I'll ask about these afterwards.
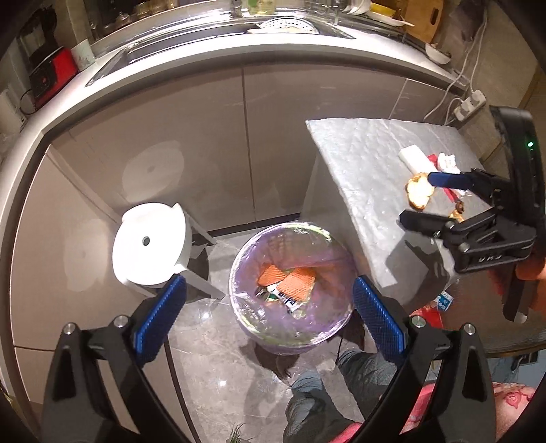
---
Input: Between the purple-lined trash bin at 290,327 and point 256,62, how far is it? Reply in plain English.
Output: Point 256,62 and the purple-lined trash bin at 290,327 sit about 56.6 centimeters from each other.
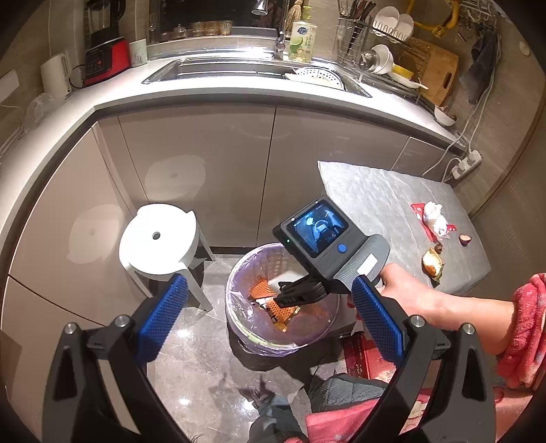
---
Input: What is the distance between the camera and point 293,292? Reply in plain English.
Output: The depth of point 293,292 is 25.9 centimeters.
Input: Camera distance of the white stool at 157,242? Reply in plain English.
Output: The depth of the white stool at 157,242 is 63.7 centimeters.
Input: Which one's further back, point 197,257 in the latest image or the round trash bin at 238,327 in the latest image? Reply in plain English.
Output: Out of point 197,257 in the latest image and the round trash bin at 238,327 in the latest image, the one further from the camera is point 197,257 in the latest image.
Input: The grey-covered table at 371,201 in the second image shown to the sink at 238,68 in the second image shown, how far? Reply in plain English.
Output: The distance from the grey-covered table at 371,201 in the second image shown to the sink at 238,68 in the second image shown is 78.9 centimeters.
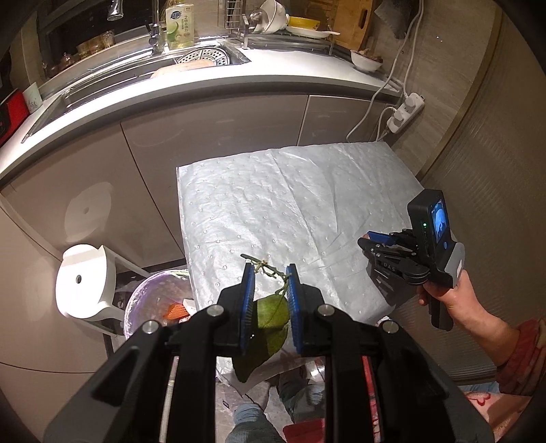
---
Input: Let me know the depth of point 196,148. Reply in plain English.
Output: The distance from the camera to point 196,148 is 48.1 centimeters.
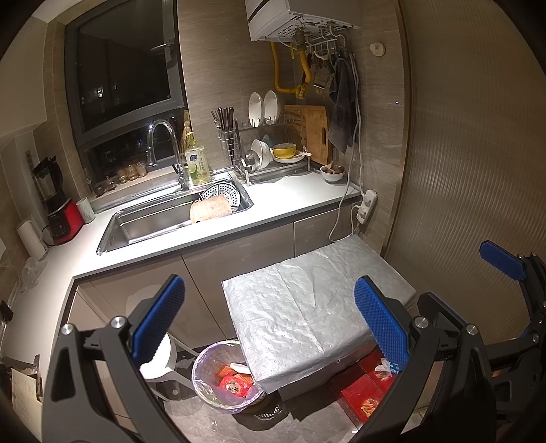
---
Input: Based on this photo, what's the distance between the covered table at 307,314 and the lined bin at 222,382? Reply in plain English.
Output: The lined bin at 222,382 lies at a distance from the covered table at 307,314 of about 49.2 centimeters.
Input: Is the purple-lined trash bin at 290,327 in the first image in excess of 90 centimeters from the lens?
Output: No
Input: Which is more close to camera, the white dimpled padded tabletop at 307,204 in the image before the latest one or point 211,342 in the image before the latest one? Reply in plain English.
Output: In the comparison between the white dimpled padded tabletop at 307,204 in the image before the latest one and point 211,342 in the image before the latest one, the closer to the camera is point 211,342 in the image before the latest one.
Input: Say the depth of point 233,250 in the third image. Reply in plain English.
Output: As far as I can tell, point 233,250 in the third image is 31.7 centimeters from the camera.
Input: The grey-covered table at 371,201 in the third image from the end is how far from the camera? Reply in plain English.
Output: As far as I can tell, the grey-covered table at 371,201 in the third image from the end is 45.7 centimeters from the camera.
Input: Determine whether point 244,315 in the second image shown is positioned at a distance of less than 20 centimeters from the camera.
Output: No
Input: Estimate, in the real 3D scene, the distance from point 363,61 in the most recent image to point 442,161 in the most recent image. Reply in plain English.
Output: The segment joining point 363,61 in the most recent image and point 442,161 in the most recent image has a length of 48.0 centimeters.
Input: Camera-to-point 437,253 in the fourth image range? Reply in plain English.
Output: The scene depth at point 437,253 in the fourth image is 52.3 centimeters.
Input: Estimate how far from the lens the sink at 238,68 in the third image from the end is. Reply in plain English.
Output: Measured from the camera, the sink at 238,68 in the third image from the end is 74.2 centimeters away.
